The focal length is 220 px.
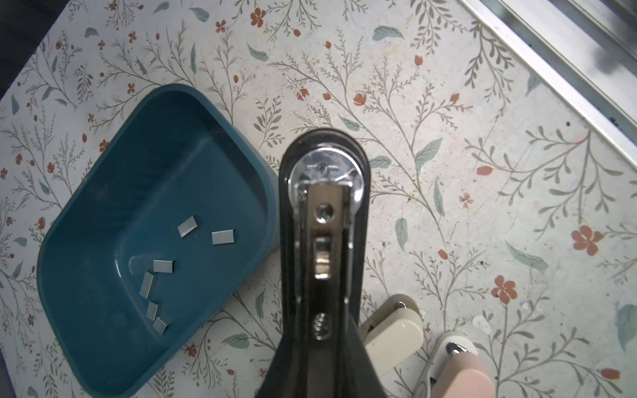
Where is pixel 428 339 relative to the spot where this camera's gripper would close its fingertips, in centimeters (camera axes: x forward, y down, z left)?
(9.1, 5.8, -9.2)

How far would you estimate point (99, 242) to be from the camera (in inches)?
9.84

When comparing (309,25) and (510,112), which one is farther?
(309,25)

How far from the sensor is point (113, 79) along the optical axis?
290mm

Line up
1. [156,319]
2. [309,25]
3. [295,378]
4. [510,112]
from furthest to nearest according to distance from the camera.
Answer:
1. [156,319]
2. [309,25]
3. [510,112]
4. [295,378]

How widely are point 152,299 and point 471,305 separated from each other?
1.057 feet

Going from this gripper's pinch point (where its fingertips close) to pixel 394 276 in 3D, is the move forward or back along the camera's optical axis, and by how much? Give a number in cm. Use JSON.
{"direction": "forward", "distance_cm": 10.0}

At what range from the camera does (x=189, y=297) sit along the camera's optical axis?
0.794 ft

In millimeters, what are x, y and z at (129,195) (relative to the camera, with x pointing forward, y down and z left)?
(238, -3, 202)

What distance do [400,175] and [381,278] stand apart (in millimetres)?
86

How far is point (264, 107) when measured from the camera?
0.232 meters

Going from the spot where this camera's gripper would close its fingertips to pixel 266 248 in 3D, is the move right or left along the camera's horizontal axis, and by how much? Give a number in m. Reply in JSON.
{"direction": "left", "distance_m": 0.036}

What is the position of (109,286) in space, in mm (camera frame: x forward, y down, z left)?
(252, 92, 236)

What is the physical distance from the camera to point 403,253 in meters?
0.193

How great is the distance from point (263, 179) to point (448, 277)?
164 millimetres

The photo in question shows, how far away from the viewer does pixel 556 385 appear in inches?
6.39

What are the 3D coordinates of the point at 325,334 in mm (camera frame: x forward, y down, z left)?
(71, 40, -2)

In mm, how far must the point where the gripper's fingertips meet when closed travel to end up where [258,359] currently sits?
172

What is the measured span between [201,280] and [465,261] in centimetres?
25.3

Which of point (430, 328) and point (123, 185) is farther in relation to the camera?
point (123, 185)

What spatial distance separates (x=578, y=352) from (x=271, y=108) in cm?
31.0

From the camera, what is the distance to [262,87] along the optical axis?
0.234 metres

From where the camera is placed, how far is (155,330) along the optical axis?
0.247 meters

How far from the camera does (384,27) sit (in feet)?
0.670

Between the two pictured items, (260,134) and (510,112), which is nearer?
(510,112)

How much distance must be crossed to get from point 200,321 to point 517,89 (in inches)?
11.61

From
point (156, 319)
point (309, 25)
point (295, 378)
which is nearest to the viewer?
point (295, 378)
